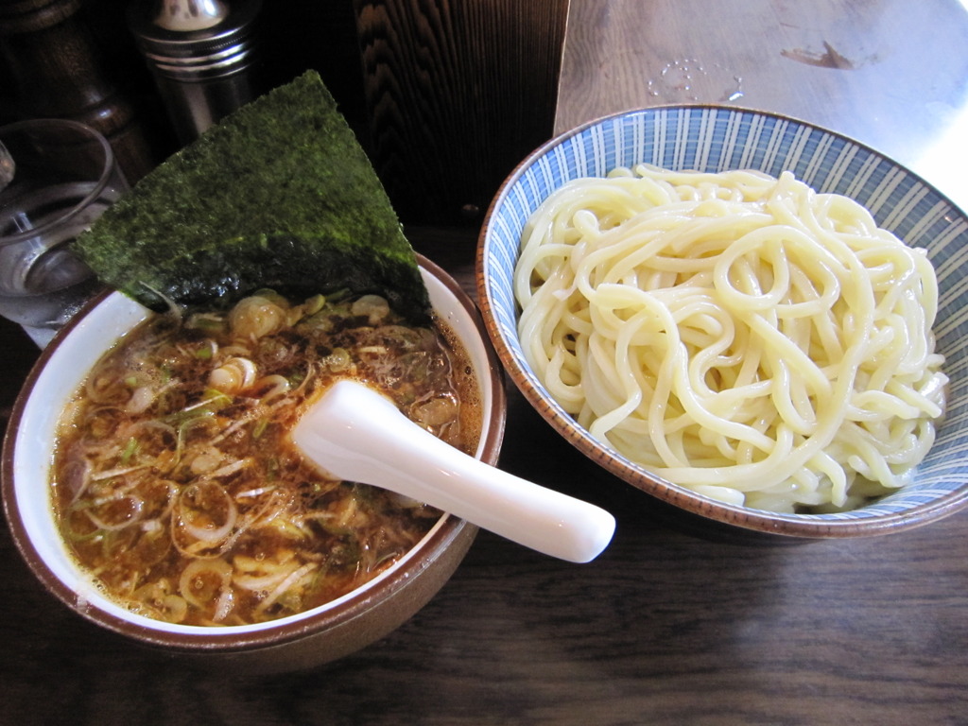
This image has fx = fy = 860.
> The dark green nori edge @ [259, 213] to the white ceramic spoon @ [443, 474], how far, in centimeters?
The dark green nori edge @ [259, 213] and the white ceramic spoon @ [443, 474] are 12.2 cm apart.
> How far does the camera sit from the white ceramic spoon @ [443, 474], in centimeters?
The depth of the white ceramic spoon @ [443, 474] is 24.0 cm.
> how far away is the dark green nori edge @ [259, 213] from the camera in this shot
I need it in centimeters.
Looking through the camera, the dark green nori edge @ [259, 213] is about 29.9 cm away.
